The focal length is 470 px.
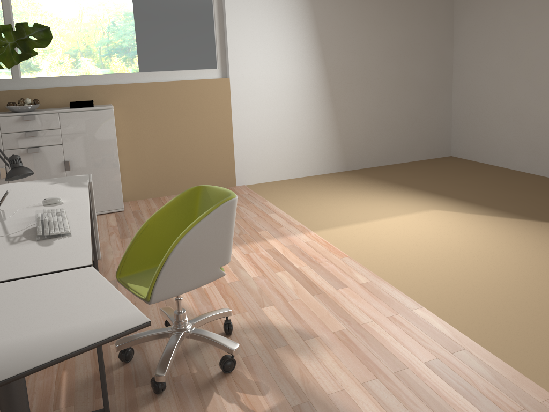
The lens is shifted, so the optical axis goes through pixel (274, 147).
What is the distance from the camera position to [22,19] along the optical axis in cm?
474

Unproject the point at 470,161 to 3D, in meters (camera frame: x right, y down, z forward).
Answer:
(2.69, 0.19, 6.49)

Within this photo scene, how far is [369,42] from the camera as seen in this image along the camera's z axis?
6129mm

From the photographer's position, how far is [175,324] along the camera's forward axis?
91.7 inches

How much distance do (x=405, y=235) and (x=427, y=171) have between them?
2.36 metres

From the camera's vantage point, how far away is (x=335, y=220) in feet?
14.2

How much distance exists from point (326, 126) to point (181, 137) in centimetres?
187

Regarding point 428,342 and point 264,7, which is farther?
point 264,7

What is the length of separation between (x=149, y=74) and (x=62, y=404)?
12.3ft

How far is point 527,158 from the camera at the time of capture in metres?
5.71

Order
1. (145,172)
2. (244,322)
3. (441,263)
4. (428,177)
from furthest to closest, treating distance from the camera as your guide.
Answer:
(428,177)
(145,172)
(441,263)
(244,322)

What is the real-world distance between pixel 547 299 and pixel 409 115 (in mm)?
4019

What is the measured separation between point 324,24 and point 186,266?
4382mm

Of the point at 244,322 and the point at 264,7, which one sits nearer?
the point at 244,322

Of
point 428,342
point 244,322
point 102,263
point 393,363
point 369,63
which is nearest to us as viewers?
point 393,363

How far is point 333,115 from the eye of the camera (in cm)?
609

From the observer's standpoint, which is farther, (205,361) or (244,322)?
(244,322)

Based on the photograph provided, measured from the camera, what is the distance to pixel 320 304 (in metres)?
2.83

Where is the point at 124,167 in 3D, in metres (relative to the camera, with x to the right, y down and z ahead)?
(-1.65, 0.22, 5.21)

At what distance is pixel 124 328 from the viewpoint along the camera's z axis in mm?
1362

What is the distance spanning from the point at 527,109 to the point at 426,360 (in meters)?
4.34

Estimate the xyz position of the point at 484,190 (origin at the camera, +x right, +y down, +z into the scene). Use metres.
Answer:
(2.25, 0.46, 5.06)

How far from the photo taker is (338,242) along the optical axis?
12.5 ft
